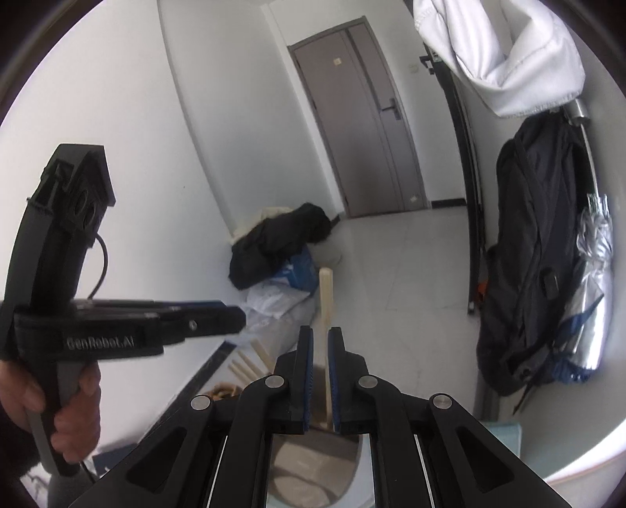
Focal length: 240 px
Out of the surface at (254, 179) and the door at (364, 117), closest to the camera is the surface at (254, 179).
Of the pair the surface at (400, 220) and the surface at (321, 256), the one farther out is the surface at (400, 220).
Between the door at (364, 117) and the surface at (215, 212), the distance is 1.63 meters.
